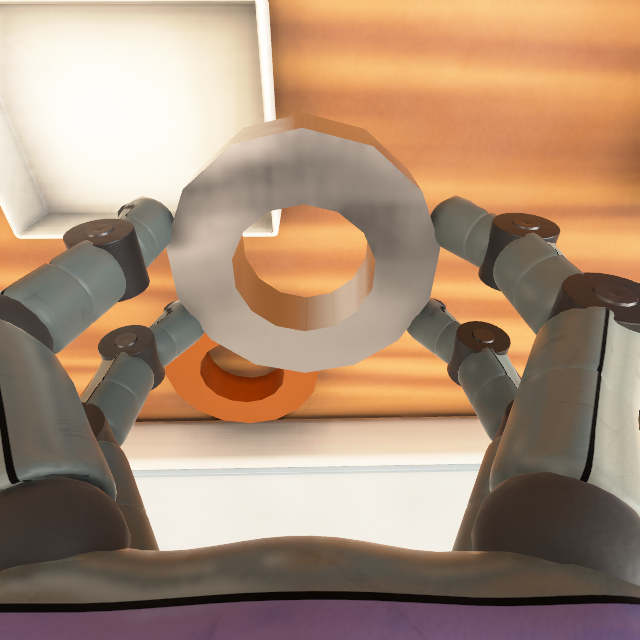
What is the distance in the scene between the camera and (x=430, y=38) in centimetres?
20.6

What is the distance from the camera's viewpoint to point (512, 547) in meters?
0.042

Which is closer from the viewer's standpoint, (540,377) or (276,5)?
(540,377)

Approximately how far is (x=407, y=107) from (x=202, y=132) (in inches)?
4.57

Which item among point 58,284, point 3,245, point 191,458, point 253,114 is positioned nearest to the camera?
point 58,284

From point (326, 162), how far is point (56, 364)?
0.260ft

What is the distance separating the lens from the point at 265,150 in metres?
0.106

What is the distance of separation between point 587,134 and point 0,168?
0.329 meters

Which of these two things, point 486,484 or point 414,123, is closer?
point 486,484

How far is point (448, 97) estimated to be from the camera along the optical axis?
0.222m

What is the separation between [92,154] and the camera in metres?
0.234

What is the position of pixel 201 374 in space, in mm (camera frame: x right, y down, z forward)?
(-91, 42, 308)

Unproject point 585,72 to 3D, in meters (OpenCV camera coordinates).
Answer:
(0.143, -0.133, 0.217)

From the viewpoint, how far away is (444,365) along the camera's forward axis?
0.344 metres

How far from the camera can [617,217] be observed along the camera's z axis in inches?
10.49

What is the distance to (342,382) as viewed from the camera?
0.353 meters

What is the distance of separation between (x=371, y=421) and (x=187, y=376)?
0.554 feet

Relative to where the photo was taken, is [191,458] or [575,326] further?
[191,458]

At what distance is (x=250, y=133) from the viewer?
0.369 ft

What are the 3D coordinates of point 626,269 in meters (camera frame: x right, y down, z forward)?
(0.221, -0.036, 0.290)

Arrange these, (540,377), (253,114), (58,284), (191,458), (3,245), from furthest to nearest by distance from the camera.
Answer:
(191,458) → (3,245) → (253,114) → (58,284) → (540,377)

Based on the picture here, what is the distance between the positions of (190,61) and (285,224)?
10.1 centimetres

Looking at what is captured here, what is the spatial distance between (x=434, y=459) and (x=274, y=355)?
245mm
